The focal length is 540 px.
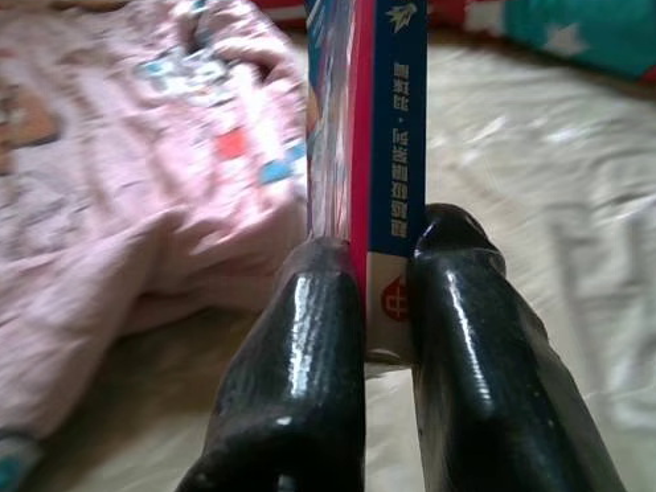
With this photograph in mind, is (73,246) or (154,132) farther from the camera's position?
(154,132)

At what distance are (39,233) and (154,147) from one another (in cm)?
19.2

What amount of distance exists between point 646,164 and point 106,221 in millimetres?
658

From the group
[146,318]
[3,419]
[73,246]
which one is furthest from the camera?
[73,246]

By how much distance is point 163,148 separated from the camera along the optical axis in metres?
0.720

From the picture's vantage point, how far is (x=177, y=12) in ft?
3.165

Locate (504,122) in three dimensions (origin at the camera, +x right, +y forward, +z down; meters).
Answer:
(0.249, 0.738, -0.175)

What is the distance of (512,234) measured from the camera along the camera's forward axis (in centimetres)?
57.4

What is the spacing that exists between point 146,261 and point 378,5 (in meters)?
0.399

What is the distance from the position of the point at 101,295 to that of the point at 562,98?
2.236ft

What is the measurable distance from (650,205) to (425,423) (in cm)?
63.6

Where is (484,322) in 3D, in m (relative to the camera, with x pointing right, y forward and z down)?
(0.019, 0.063, 0.009)

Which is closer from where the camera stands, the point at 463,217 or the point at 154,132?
the point at 463,217

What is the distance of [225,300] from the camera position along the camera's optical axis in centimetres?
50.8

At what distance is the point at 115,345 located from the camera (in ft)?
1.670

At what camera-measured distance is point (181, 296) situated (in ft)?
1.635

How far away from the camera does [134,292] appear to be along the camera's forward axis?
0.450 metres

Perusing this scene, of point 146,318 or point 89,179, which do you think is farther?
point 89,179

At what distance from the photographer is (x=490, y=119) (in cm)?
74.5

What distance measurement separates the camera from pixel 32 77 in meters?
0.897

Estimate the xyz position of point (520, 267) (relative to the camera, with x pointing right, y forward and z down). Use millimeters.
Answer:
(198, 538, 23)

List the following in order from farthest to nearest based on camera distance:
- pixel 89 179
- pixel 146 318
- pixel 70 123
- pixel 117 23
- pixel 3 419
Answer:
pixel 117 23
pixel 70 123
pixel 89 179
pixel 146 318
pixel 3 419

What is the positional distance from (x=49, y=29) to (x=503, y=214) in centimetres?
94.6
